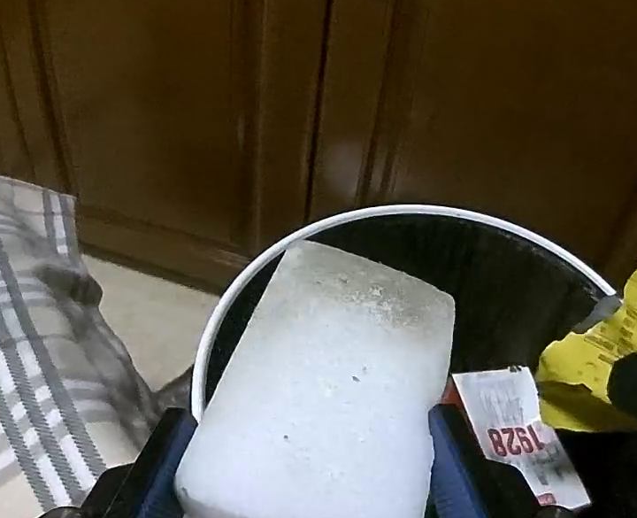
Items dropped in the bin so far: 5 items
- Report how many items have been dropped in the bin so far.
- So far, 5 items have been dropped in the bin.
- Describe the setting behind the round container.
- Brown wooden cabinet doors stand behind it, above a pale floor.
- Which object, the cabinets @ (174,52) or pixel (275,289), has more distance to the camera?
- The cabinets @ (174,52).
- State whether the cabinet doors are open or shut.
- Shut
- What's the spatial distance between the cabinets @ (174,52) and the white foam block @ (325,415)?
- About 568 millimetres.
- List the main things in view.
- White block, round bin, yellow wrapper, printed paper label, striped cloth, wooden cabinets, gripper jaws
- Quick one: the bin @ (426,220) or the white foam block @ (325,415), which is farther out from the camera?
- The bin.
